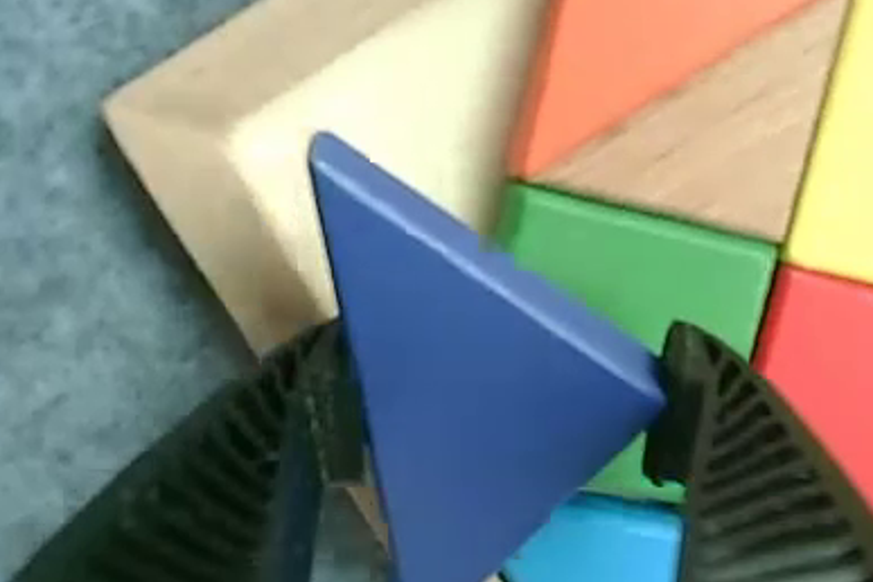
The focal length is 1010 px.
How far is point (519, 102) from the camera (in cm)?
13.2
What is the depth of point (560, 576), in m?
0.131
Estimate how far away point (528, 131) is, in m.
0.127
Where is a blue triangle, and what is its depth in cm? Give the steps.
Position in the image: (504, 389)
Opposite edges: (361, 386), (619, 330)
Apparent span = sqrt((619 - 361)^2 + (386 - 330)^2) = 264 px
True span: about 3.1 cm
Depth = focal length * true span / apparent span = 1010 * 3.1 / 264 = 11.9 cm
